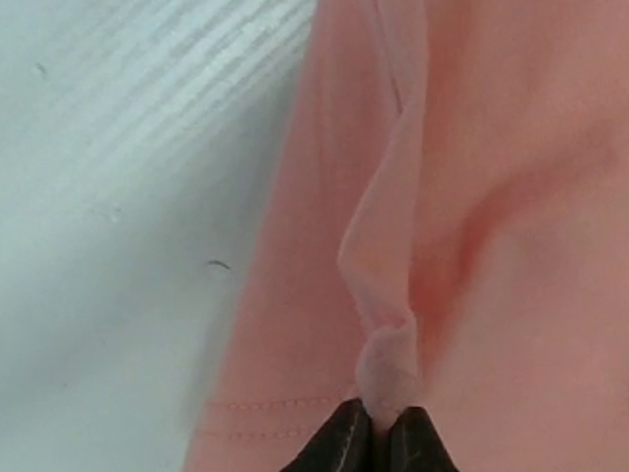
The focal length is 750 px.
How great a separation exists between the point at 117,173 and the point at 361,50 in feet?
0.198

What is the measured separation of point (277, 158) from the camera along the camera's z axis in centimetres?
17.0

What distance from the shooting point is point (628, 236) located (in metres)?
0.167

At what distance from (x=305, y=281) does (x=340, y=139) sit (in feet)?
0.112

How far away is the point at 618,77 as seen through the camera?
156mm

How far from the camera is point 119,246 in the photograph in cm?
18.0

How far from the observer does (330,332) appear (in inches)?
7.03

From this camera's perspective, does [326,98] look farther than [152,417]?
No

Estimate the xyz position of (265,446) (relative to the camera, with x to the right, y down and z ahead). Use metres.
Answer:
(-0.013, 0.054, 0.192)

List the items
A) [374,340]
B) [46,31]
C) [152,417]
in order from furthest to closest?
[152,417], [46,31], [374,340]

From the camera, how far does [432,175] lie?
0.166 metres

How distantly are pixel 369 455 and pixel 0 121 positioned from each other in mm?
107

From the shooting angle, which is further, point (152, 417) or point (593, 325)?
point (152, 417)

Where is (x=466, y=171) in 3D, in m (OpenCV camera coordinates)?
(0.034, -0.014, 0.166)

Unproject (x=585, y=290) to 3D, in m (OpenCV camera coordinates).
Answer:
(0.065, 0.013, 0.172)

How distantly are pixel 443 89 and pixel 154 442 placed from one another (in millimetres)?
116

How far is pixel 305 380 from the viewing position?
0.604ft

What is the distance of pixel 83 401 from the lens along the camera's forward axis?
0.196 m

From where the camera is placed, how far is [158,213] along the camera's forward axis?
177 millimetres

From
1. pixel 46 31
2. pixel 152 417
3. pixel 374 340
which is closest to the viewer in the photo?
pixel 374 340

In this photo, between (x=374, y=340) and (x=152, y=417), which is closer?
(x=374, y=340)

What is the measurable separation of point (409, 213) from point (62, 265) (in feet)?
0.271

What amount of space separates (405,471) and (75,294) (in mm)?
111
